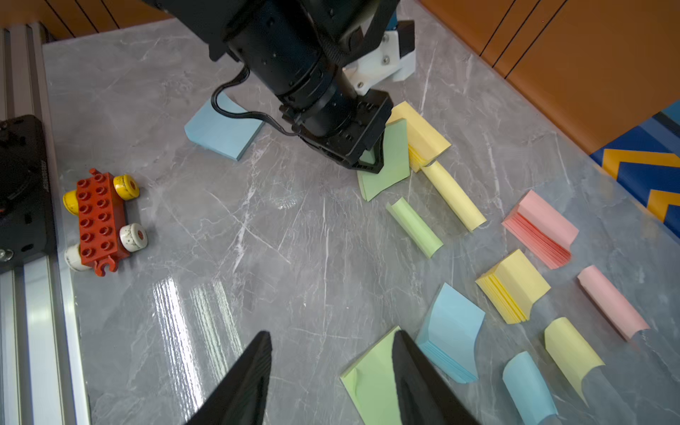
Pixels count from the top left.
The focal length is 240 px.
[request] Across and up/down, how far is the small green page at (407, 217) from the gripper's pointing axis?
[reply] 0.091 meters right and 0.056 meters down
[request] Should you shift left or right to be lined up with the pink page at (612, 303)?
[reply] right
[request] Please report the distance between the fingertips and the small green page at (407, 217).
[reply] around 0.226 meters
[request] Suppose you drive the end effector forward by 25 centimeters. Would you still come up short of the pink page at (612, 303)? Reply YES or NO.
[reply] NO
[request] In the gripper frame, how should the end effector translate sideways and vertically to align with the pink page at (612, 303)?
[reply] 0.334 meters right and 0.135 meters down
